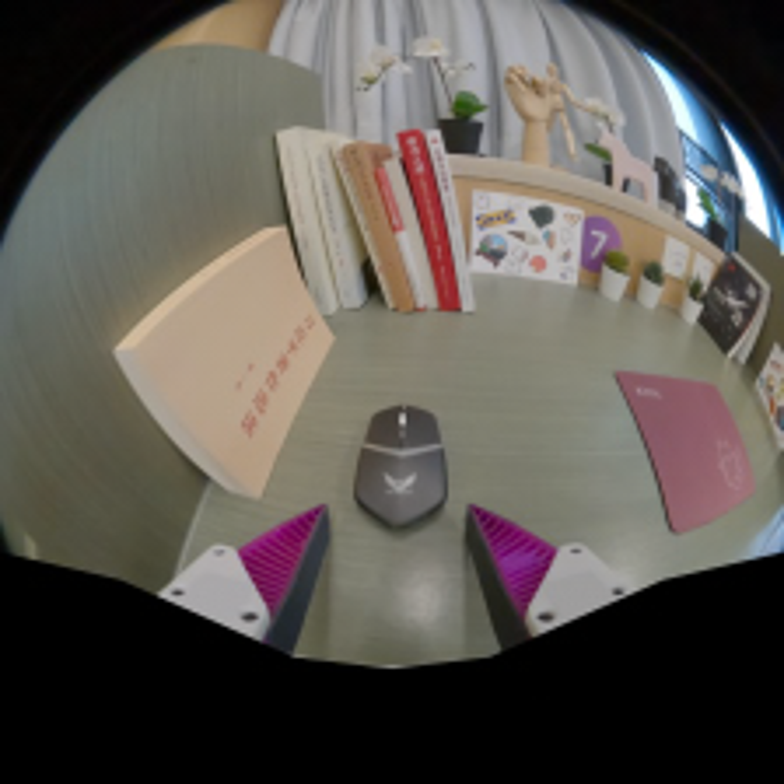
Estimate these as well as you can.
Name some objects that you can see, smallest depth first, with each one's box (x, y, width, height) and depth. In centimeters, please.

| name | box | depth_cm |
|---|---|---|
| black computer mouse | [354, 406, 94, 119] | 19.8 |
| beige book | [116, 228, 216, 269] | 20.2 |
| white book | [276, 126, 64, 189] | 24.9 |
| red book | [396, 130, 66, 182] | 25.3 |
| white book | [427, 130, 49, 182] | 25.3 |
| brown book | [343, 140, 73, 172] | 26.8 |
| white book | [385, 158, 53, 150] | 28.8 |
| white book | [304, 130, 64, 178] | 35.2 |
| small potted plant | [598, 248, 32, 53] | 41.5 |
| sticker sheet | [469, 189, 115, 98] | 45.5 |

